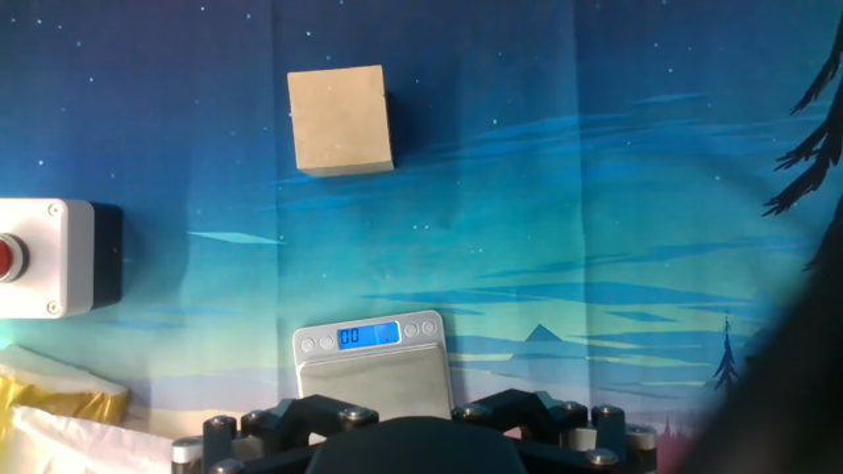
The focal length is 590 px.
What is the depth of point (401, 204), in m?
0.427
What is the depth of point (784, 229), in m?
0.434
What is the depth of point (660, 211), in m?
0.431
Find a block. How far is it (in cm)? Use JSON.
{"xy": [337, 96], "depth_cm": 36.9}
